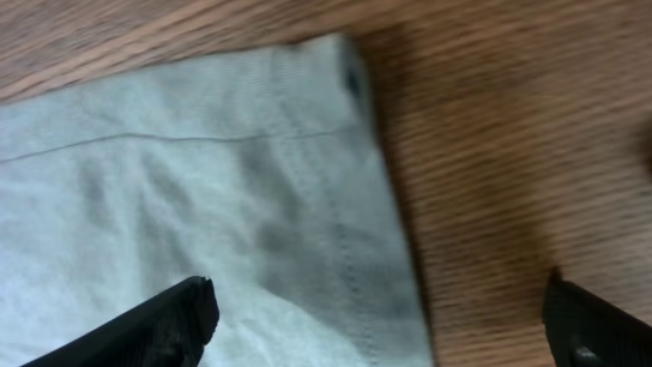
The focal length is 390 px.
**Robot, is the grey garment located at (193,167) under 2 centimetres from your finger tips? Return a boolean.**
False

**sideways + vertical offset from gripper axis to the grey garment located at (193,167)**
Left 5.0 centimetres; up 2.5 centimetres

